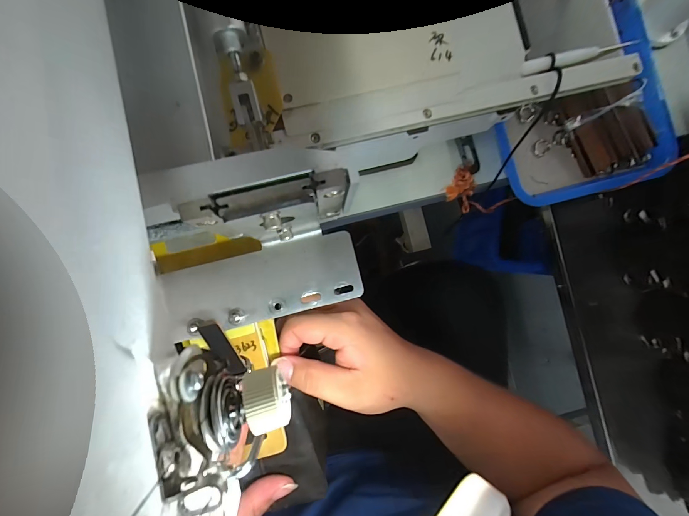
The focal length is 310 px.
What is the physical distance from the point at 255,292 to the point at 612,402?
708mm

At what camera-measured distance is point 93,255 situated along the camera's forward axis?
0.074 meters

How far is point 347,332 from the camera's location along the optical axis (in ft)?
0.756

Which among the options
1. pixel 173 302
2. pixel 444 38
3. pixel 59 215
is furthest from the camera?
pixel 444 38

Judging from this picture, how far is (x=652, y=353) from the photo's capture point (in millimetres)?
506

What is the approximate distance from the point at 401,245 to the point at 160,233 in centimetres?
91.8

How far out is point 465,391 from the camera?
0.916 ft

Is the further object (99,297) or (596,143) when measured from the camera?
(596,143)

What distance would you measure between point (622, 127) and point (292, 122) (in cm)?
40.0

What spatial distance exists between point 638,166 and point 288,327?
1.570 ft

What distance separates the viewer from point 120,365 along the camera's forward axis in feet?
0.231

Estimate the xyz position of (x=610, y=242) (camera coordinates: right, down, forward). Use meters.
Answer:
(0.458, -0.027, 0.528)

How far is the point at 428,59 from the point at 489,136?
155 mm

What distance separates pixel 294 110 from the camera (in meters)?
0.258

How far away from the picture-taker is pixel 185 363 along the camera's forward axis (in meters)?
0.097

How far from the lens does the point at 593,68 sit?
29.3cm

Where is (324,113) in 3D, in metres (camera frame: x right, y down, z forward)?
(-0.017, -0.122, 0.259)

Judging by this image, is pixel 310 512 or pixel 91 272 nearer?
pixel 91 272

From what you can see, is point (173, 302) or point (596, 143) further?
point (596, 143)

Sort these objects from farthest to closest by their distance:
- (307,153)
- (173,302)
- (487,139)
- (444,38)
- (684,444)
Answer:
(684,444), (487,139), (444,38), (173,302), (307,153)

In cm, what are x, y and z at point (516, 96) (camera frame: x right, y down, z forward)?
(15.4, -14.5, 27.4)

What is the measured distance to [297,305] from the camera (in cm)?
22.6

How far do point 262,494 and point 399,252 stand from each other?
36.06 inches
